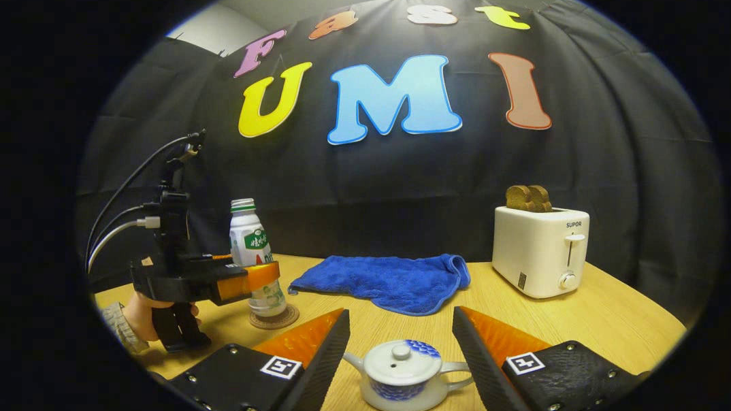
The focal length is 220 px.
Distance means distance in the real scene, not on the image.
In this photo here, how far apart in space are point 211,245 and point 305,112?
2.140 feet

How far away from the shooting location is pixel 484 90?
0.452m

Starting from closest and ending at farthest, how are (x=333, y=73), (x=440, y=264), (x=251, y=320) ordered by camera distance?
(x=251, y=320) → (x=440, y=264) → (x=333, y=73)

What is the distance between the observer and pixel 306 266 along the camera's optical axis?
55.3cm

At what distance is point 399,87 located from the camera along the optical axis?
0.500 meters

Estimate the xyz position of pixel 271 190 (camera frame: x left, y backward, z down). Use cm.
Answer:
(29.3, -62.8, -5.4)

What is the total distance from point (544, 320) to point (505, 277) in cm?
16.0

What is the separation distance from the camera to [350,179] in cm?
54.9

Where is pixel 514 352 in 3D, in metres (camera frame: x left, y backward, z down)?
(-0.066, -0.059, 0.076)

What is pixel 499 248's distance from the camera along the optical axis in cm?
38.2

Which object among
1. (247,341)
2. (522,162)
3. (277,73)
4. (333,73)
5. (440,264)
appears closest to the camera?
(247,341)

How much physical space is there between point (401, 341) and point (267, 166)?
0.646 metres

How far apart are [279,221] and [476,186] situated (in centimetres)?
57.0

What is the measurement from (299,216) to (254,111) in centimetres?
45.8

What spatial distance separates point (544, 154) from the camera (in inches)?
16.71

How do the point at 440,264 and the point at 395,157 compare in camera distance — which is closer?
the point at 440,264

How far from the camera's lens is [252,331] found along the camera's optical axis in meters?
0.234

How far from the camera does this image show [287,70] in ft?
1.946

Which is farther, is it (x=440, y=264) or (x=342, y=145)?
(x=342, y=145)

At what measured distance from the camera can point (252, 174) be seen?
2.115 feet

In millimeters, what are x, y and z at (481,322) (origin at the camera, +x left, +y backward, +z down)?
(-67, -98, 78)

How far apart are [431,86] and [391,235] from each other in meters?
0.467

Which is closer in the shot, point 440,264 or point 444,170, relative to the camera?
point 440,264
